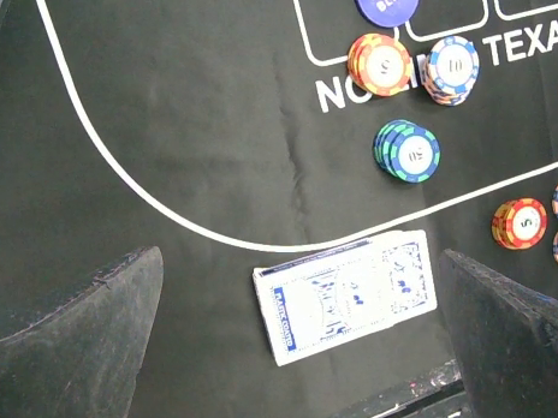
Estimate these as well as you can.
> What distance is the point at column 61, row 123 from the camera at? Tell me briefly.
29.2cm from the camera.
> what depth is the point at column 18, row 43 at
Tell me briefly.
That's 28.0cm.
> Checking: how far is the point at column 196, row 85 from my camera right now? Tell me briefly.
30.7cm, roughly.
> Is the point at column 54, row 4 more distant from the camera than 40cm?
no
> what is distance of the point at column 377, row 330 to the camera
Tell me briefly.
It's 34.3cm away.
